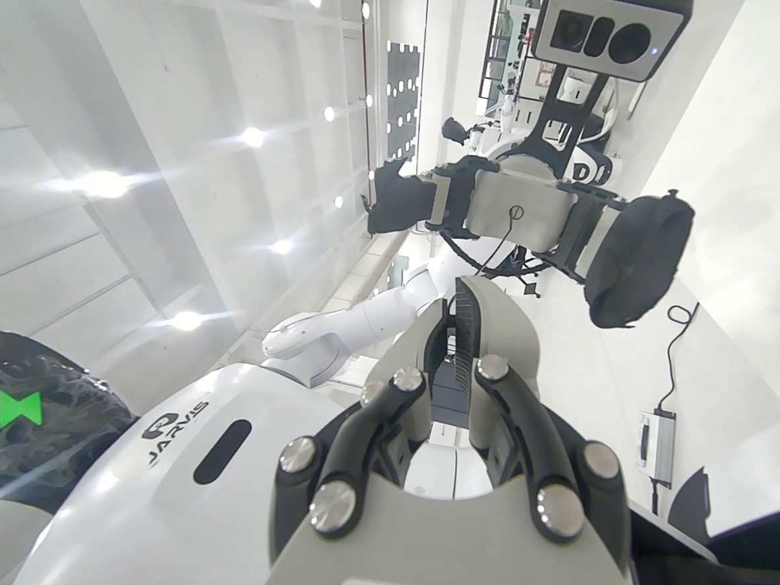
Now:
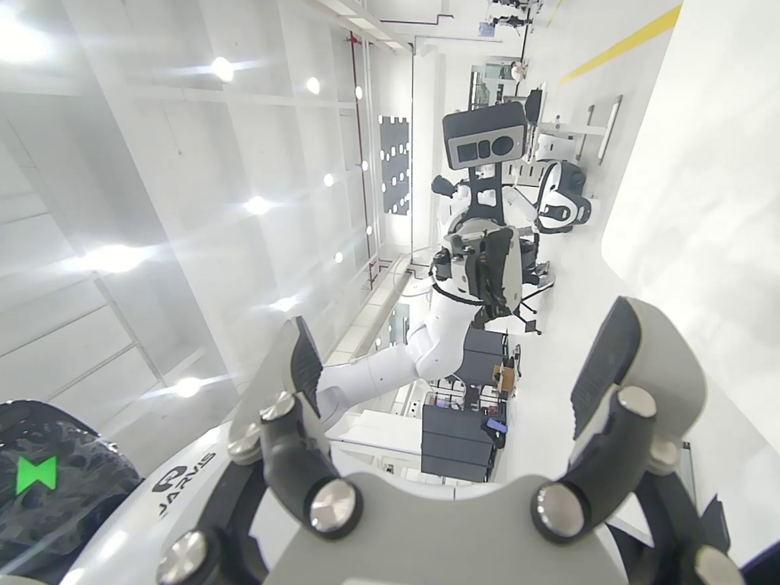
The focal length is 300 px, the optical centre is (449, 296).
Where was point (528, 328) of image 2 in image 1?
[527, 291]
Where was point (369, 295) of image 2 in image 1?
[369, 244]
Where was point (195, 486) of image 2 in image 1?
[186, 436]
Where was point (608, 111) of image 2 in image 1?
hidden
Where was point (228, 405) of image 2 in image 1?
[228, 341]
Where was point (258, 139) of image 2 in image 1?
[252, 58]
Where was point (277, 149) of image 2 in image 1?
[273, 71]
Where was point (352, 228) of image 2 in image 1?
[353, 171]
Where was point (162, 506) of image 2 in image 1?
[152, 454]
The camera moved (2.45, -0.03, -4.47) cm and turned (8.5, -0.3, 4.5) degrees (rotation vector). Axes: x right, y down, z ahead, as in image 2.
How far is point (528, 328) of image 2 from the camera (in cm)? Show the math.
Match in image 1: (527, 291)
Lens distortion: small
Corrected for the turn = (527, 291) rotated by (-8.5, 0.3, -4.5) degrees = (530, 329)
Shift in x = 530 − 528 = 2 px, too small to triangulate
Depth ≈ 397.1 cm
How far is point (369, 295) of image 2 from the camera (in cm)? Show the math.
Match in image 1: (369, 244)
Lens distortion: small
Corrected for the turn = (369, 244) rotated by (-8.5, 0.3, -4.5) degrees = (370, 295)
Shift in x = 370 − 369 = 1 px, too small to triangulate
Depth ≈ 807.1 cm
